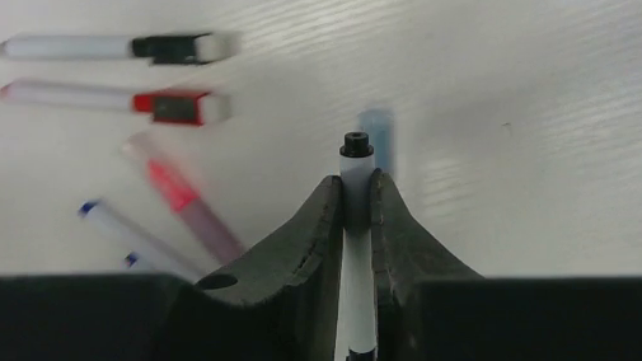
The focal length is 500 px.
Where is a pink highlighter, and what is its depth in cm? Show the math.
Position in the image: (140, 149)
Opposite edges: (171, 209), (194, 189)
Apparent size = sqrt((194 - 171)^2 + (209 - 189)^2) = 30 px
Actual size ≈ 1.3 cm
Depth = focal length * actual size / apparent size = 500 * 1.3 / 30 = 21.7 cm
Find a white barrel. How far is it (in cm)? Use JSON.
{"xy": [24, 90], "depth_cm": 22.4}
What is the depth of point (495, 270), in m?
0.202
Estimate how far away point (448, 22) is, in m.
0.181
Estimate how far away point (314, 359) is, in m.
0.060
